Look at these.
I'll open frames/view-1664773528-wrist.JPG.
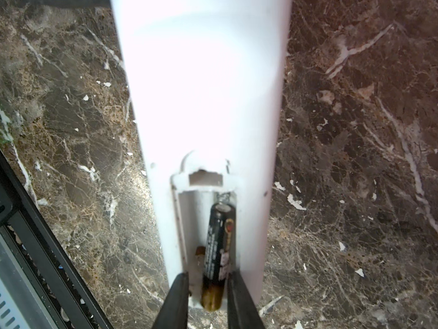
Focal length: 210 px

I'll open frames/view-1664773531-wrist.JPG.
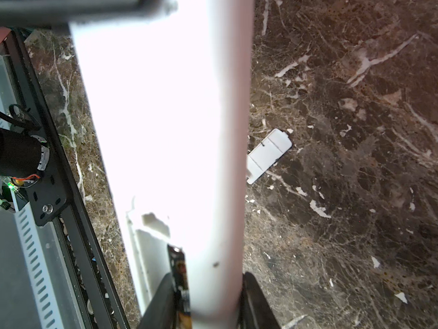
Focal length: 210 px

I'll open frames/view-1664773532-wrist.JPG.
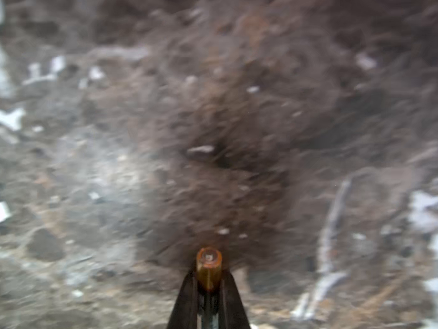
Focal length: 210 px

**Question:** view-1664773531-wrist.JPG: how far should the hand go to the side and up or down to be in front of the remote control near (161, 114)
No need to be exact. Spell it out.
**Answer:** Left by zero inches and up by three inches.

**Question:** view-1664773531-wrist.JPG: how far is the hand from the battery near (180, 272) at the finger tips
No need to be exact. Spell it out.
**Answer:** One inch.

